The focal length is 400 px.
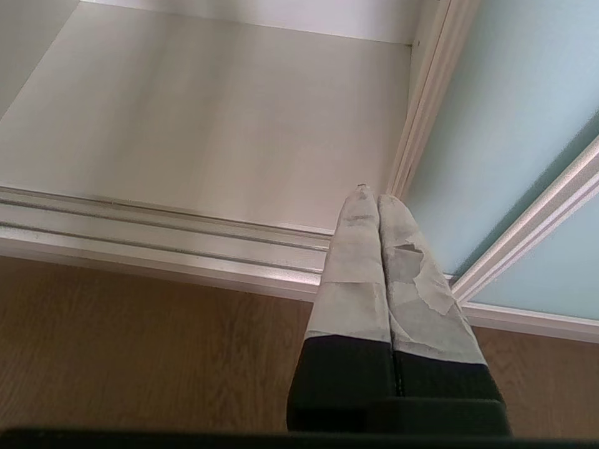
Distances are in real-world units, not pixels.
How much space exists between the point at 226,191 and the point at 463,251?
1.318 ft

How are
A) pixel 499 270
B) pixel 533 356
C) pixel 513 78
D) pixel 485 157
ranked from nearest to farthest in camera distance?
pixel 513 78, pixel 485 157, pixel 499 270, pixel 533 356

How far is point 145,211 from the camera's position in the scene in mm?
696

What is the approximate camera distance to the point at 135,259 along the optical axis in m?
0.67

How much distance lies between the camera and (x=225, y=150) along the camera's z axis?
73.7 centimetres

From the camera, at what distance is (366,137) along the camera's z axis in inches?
29.06

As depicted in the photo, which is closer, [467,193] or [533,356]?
[467,193]

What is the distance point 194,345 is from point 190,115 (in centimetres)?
41.4

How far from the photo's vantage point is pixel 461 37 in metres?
0.24

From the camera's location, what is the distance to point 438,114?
306 mm

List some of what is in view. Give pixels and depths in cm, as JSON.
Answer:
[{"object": "sliding wardrobe door", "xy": [560, 155], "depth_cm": 32.1}]

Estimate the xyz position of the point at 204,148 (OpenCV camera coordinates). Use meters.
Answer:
(-0.169, -0.137, 0.740)

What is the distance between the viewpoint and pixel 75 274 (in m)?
0.72

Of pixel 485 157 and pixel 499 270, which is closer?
pixel 485 157

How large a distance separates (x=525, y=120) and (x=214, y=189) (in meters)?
0.52

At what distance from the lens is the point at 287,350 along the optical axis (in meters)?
0.66

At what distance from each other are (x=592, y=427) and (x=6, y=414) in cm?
89.9

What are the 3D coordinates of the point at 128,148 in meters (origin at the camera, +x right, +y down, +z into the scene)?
(-0.304, -0.135, 0.745)
